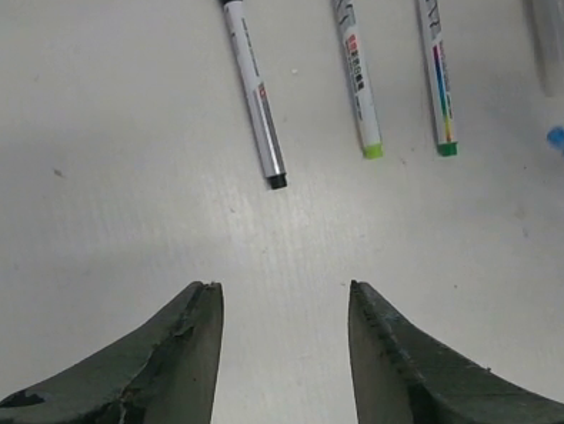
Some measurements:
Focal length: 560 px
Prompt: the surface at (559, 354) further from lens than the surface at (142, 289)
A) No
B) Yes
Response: B)

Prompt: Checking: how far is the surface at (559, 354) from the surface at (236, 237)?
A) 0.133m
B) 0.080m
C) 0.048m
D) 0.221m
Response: D)

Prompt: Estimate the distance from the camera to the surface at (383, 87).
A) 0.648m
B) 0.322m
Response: B)

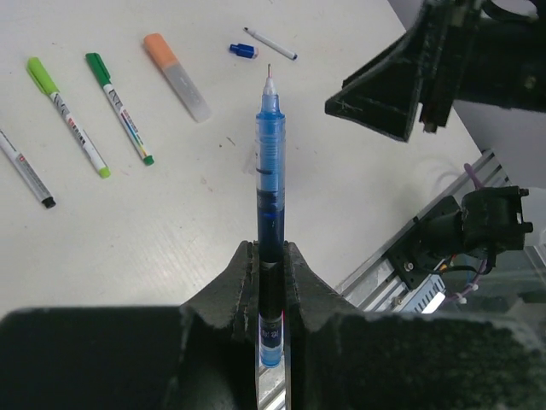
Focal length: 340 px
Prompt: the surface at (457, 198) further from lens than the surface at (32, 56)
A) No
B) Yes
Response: B)

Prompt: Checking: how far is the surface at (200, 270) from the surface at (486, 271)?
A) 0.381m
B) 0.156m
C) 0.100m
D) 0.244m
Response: A)

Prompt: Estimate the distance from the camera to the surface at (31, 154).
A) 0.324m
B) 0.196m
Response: A)

